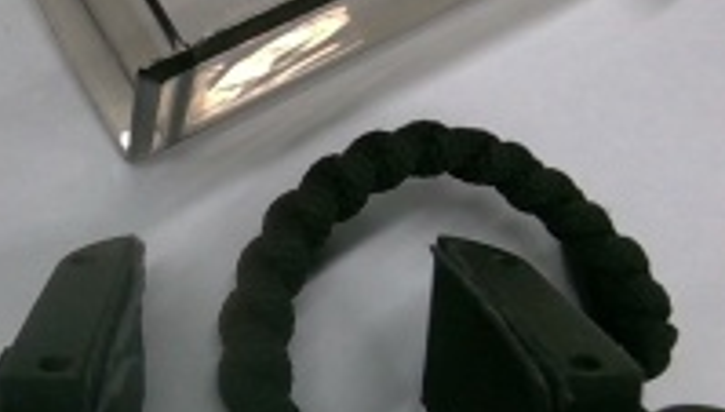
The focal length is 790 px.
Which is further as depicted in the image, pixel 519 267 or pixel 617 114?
pixel 617 114

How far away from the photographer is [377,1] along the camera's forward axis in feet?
0.372

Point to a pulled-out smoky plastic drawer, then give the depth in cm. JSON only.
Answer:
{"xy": [242, 52], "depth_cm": 9.8}

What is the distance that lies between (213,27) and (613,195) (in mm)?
70

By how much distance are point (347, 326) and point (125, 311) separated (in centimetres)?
4.5

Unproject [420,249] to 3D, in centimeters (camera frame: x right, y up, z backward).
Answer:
(0.8, -0.7, -12.4)

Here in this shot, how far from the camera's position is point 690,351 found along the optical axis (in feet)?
0.437

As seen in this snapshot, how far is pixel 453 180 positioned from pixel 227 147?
36mm

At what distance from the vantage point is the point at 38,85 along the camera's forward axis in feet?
0.374

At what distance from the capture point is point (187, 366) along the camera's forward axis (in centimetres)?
10.8

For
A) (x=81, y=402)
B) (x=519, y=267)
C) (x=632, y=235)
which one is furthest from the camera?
(x=632, y=235)

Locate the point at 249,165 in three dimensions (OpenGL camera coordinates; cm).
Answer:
(-1.7, 0.6, -12.0)

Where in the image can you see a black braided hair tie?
(406, 151)

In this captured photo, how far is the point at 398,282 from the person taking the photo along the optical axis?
12.1 centimetres

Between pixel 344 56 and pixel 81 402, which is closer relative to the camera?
pixel 81 402

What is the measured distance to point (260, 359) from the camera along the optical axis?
0.103m

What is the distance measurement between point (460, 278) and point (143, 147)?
5.0cm

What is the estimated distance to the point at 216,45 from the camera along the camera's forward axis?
0.304ft

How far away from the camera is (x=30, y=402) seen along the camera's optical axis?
6.4cm
